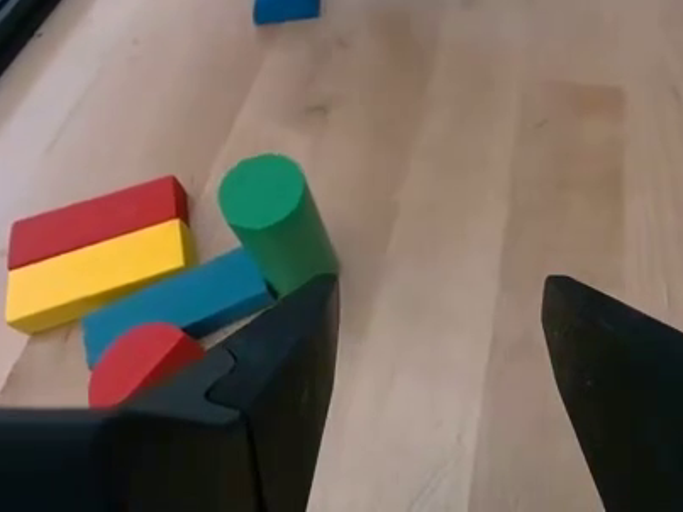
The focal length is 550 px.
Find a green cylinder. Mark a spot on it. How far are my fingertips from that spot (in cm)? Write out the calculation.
Where the fingertips would meet: at (441, 308), depth ~ 11.0 cm
Green cylinder: at (277, 221), depth ~ 17.6 cm
Forward = object depth - fingertip depth = 17.6 - 11.0 = 6.6 cm
Right of the fingertips ~ -4.6 cm
Down from the fingertips ~ -1.6 cm
Straight-line distance = sqrt(forward**2 + right**2 + down**2) = sqrt(6.6**2 + (-4.6)**2 + (-1.6)**2) = 8.2 cm
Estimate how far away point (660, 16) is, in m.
0.288
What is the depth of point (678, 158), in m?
0.240
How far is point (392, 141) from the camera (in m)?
0.263
